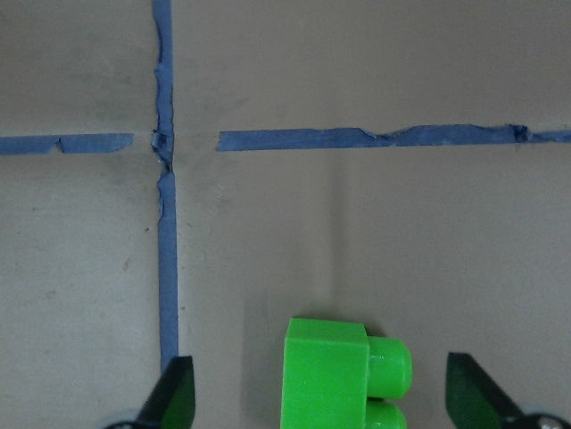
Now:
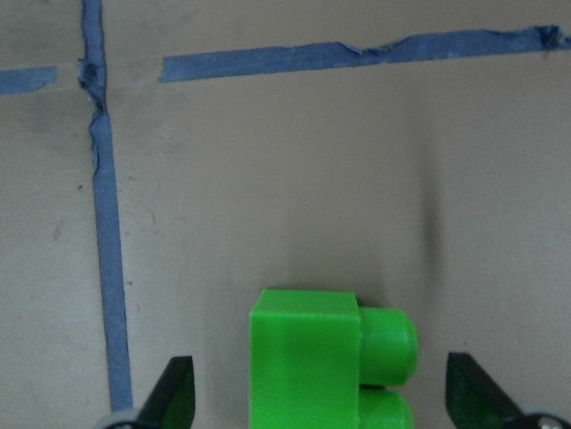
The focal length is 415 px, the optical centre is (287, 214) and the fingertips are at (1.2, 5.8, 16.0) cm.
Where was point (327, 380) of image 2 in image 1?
[342, 393]
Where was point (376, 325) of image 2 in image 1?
[380, 351]
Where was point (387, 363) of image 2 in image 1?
[388, 381]
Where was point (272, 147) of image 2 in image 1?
[303, 205]
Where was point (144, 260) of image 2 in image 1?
[195, 290]
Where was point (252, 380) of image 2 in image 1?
[284, 391]
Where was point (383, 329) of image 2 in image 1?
[386, 354]
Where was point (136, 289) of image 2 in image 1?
[187, 313]
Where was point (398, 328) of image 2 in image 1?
[397, 354]
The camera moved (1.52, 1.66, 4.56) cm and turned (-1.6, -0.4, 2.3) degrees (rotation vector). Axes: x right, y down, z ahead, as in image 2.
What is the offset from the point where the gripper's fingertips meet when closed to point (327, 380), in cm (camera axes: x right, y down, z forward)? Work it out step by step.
Match in image 1: (342, 393)
Lens distortion: small
Corrected for the turn = (342, 393) rotated by (1.6, 0.4, -2.3) degrees = (351, 377)
Parallax in x = 351 - 327 = 24 px
Pixels from centre = 351 - 287 = 64 px
Depth = (focal length × move right - pixels from centre × move ahead) / parallax = (415 × 1.52 - 64 × 4.56) / 24 = (630.8 - 291.84) / 24 = 338.96 / 24 = 14.1 cm
Right of the camera = (x - centre x) × depth / focal length = (327 - 287) × 14.1 / 415 = 1.4 cm
Down from the camera = (y - centre y) × depth / focal length = (380 - 214) × 14.1 / 415 = 5.6 cm
From the fingertips = (right, down, depth) - fingertips = (1.4, 5.6, 14.1) - (1.2, 5.8, 16.0) = (0.2, -0.2, -1.9) cm
Is that point where the fingertips would close? yes
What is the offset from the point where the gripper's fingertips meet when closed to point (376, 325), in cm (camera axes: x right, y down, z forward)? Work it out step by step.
Match in image 1: (380, 351)
Lens distortion: small, but the shift is too small to rely on once the turn is undone
Estimated depth ≈ 14.6 cm
Right of the camera = (x - centre x) × depth / focal length = (376 - 287) × 14.6 / 415 = 3.1 cm
Down from the camera = (y - centre y) × depth / focal length = (325 - 214) × 14.6 / 415 = 3.9 cm
From the fingertips = (right, down, depth) - fingertips = (3.1, 3.9, 14.6) - (1.2, 5.8, 16.0) = (1.9, -1.9, -1.4) cm
Is that point where the fingertips would close? no
